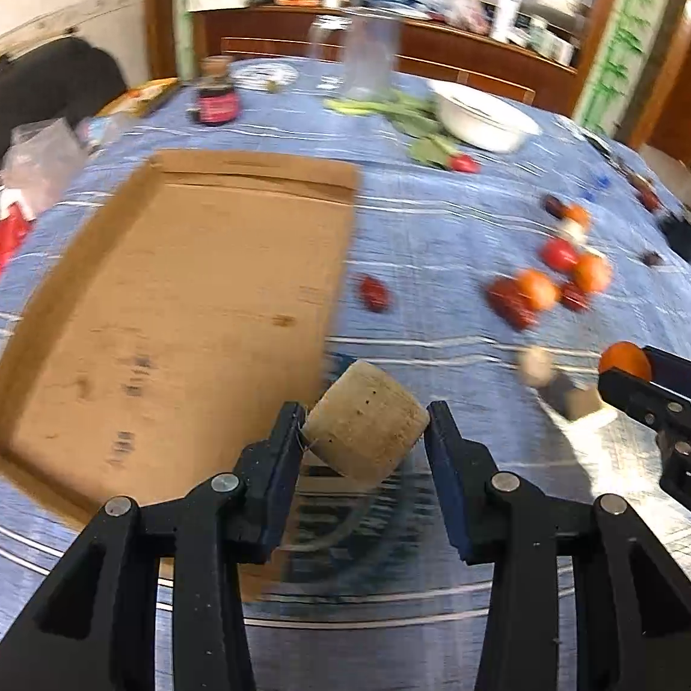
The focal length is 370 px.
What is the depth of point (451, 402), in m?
0.217
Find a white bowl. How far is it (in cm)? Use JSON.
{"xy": [475, 116], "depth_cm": 37.6}
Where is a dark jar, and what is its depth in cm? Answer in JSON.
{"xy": [218, 100], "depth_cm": 37.6}
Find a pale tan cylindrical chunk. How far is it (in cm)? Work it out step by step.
Position in the image: (365, 423)
Endpoints: (331, 466), (398, 383)
Span in pixels = sqrt((398 - 331)**2 + (466 - 383)**2) = 107 px
Physical span ~ 3.2 cm
Distance from the camera = focal length * physical span / span in pixels = 370 * 3.2 / 107 = 11.1 cm
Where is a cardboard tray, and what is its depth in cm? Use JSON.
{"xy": [161, 347], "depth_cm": 21.0}
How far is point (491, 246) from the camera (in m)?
0.310
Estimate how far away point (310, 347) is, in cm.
22.7
